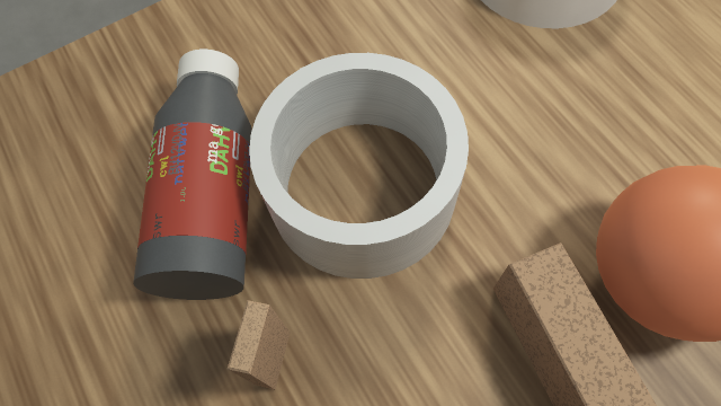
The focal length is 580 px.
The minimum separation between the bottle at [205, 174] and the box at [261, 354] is 1.7 cm.
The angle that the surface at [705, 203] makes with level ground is 22 degrees.
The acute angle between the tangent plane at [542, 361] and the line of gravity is 0 degrees.
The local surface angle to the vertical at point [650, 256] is 40 degrees.
